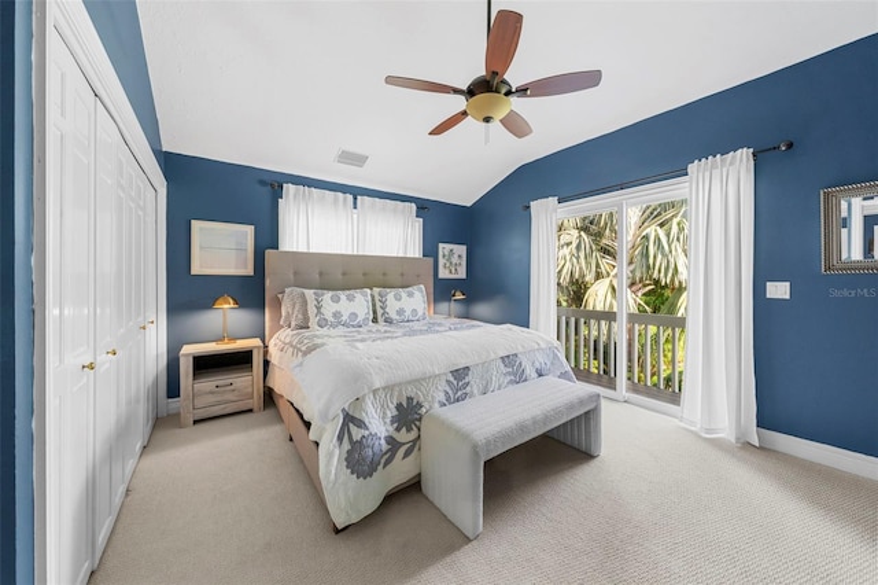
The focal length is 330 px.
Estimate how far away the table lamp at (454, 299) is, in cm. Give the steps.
Edge pixels: (464, 292), (449, 316)
Real size ≈ 38.5 cm
Size in the image = √((464 - 449)² + (316 - 292)²) = 28 px
Depth = focal length × real size / size in the image = 330 × 38.5 / 28 = 453.8 cm
